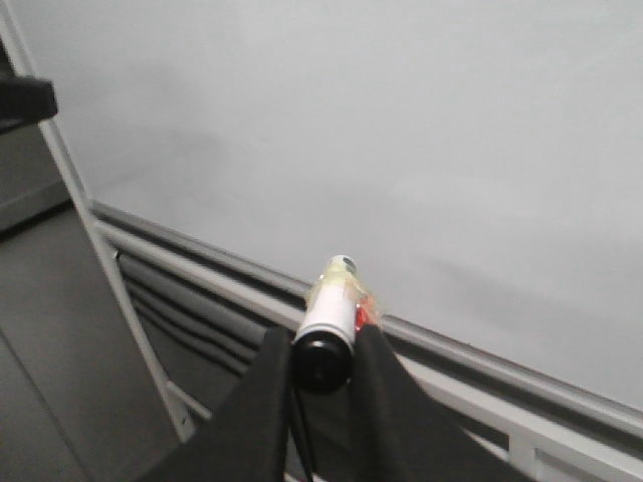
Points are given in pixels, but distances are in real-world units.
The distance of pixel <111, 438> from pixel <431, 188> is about 42.0 inches.
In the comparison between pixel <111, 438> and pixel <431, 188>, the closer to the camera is pixel <431, 188>.
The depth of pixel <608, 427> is 13.0 inches.
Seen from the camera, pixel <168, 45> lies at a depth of 17.4 inches.
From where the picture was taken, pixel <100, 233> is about 32.3 inches away.
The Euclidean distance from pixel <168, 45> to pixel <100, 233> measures 18.7 inches.
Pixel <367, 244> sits 15.4 inches from the camera.
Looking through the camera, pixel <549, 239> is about 11.2 inches away.
